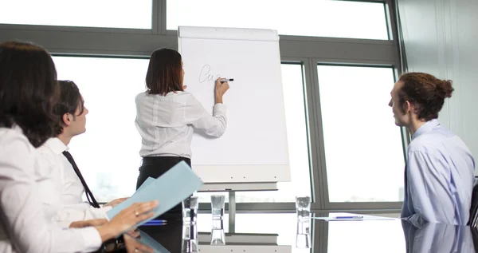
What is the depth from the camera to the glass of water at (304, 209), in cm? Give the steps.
Edge pixels: (303, 196), (303, 220)
Physical size parallel to the image plane ≈ 8.2 cm
Apparent size = 220 − 196 = 24 px
Focal length ≈ 470 px
Depth = focal length × physical size ÷ apparent size = 470 × 8.2 ÷ 24 = 160.6 cm
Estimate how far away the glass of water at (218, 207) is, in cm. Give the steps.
Edge pixels: (217, 194), (217, 220)
Physical size parallel to the image plane ≈ 8.2 cm
Apparent size = 220 − 194 = 26 px
Depth = focal length × physical size ÷ apparent size = 470 × 8.2 ÷ 26 = 148.2 cm
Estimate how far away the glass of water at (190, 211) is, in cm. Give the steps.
Edge pixels: (191, 196), (191, 222)
Physical size parallel to the image plane ≈ 8.1 cm
Apparent size = 222 − 196 = 26 px
Depth = focal length × physical size ÷ apparent size = 470 × 8.1 ÷ 26 = 146.4 cm
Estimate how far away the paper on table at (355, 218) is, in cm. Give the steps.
Edge pixels: (313, 218), (396, 217)
Physical size parallel to the image plane ≈ 37.1 cm
Apparent size = √((396 − 313)² + (218 − 217)²) = 83 px
Depth = focal length × physical size ÷ apparent size = 470 × 37.1 ÷ 83 = 210.1 cm
